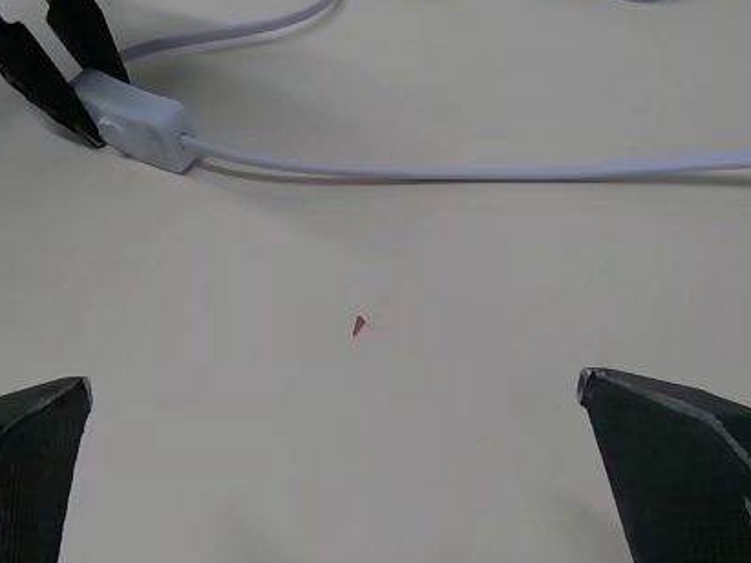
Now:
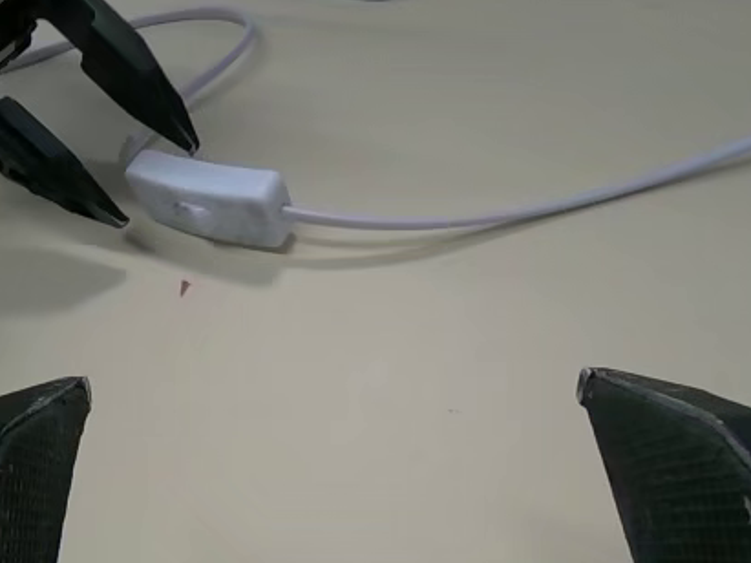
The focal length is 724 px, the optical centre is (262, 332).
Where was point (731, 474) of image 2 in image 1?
on the gripper
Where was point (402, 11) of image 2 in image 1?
[672, 18]
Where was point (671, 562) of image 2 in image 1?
on the gripper
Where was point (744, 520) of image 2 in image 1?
on the gripper
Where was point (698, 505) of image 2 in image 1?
on the gripper
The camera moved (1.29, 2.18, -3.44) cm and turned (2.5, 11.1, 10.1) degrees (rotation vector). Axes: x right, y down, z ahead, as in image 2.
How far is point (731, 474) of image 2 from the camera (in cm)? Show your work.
Match in image 1: it moves with the camera, so can't triangulate
Depth by eye ≈ 7.0 cm
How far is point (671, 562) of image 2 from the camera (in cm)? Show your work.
Match in image 1: it moves with the camera, so can't triangulate
Depth by eye ≈ 8.0 cm
